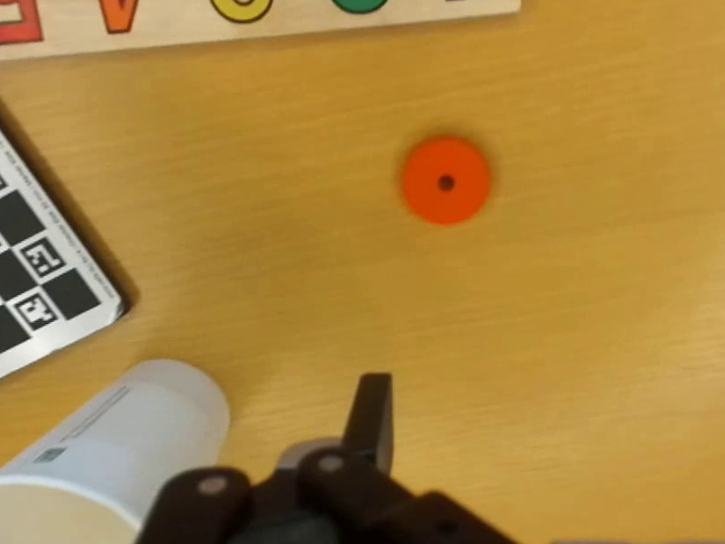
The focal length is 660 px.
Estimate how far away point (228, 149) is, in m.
0.28
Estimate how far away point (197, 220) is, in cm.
29.7
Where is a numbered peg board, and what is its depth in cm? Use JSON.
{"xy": [78, 16], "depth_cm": 25.2}
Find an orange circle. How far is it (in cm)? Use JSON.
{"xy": [446, 179], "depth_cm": 27.9}
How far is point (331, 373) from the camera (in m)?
0.33
